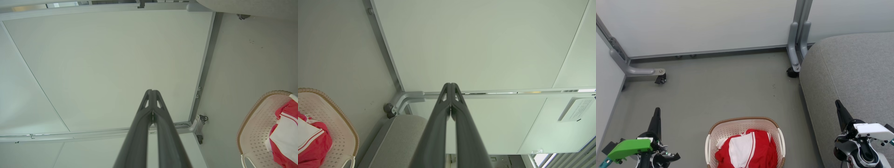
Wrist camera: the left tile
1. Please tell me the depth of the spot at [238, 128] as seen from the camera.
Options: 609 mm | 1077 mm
609 mm
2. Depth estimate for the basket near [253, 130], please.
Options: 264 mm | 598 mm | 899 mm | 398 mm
398 mm
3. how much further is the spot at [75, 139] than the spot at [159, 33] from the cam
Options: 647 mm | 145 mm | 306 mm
306 mm
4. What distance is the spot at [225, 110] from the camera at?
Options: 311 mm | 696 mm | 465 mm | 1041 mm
696 mm
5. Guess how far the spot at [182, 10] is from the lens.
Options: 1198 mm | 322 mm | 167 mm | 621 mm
621 mm
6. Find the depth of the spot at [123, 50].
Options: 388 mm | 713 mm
713 mm
